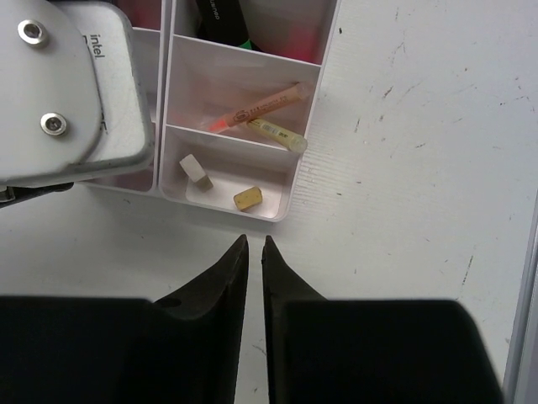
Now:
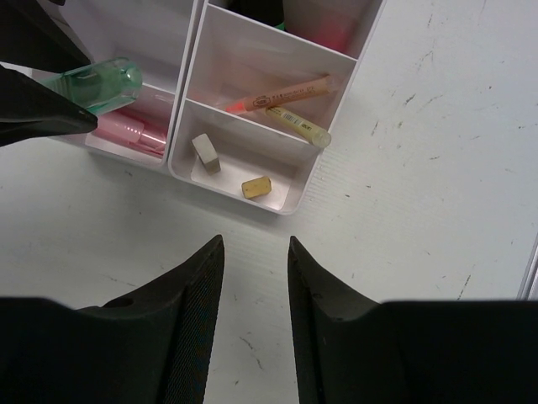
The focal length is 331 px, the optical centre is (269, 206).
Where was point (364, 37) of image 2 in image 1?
[326, 43]
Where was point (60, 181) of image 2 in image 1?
[63, 217]
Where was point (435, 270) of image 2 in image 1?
[436, 256]
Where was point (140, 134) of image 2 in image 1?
hidden
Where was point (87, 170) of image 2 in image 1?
[87, 203]
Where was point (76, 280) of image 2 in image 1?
hidden
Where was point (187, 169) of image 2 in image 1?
[181, 190]
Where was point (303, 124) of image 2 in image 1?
[280, 133]
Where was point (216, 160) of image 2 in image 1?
[205, 178]
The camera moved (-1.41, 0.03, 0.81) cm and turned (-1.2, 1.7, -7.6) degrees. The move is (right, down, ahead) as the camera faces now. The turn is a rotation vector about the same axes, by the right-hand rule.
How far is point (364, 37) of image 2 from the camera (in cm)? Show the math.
Match in image 1: (326, 43)
Lens distortion: small
With the camera's turn undone = (326, 43) rotated by (1.2, -1.7, 7.6) degrees = (338, 44)
Parallax in x = 338 - 364 = -26 px
Pixels from centre = 338 - 269 = 69 px
Depth = (focal length × move right - pixels from centre × move ahead) / parallax = (331 × (-1.41) - 69 × 0.81) / (-26) = (-466.71 - 55.89) / (-26) = -522.6 / (-26) = 20.1 cm
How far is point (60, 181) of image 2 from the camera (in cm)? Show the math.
Match in image 1: (63, 217)
Lens distortion: small
With the camera's turn undone = (63, 217) rotated by (1.2, -1.7, 7.6) degrees = (50, 182)
Parallax in x = 50 - 60 = -10 px
Pixels from centre = 50 - 269 = -219 px
Depth = (focal length × move right - pixels from centre × move ahead) / parallax = (331 × (-1.41) - (-219) × 0.81) / (-10) = (-466.71 - (-177.39)) / (-10) = -289.32 / (-10) = 28.9 cm
